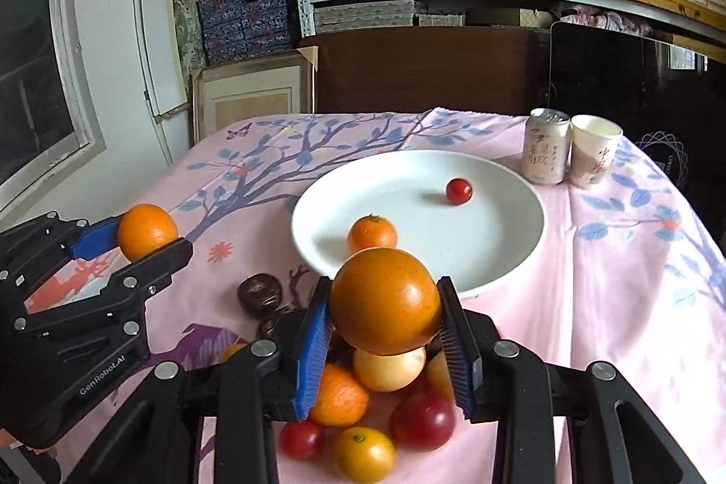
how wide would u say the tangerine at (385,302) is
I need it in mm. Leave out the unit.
35
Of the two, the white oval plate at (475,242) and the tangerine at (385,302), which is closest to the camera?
tangerine
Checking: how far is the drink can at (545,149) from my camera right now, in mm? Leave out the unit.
382
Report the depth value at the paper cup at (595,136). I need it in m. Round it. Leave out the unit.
0.34
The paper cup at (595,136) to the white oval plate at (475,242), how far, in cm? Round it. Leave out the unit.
20
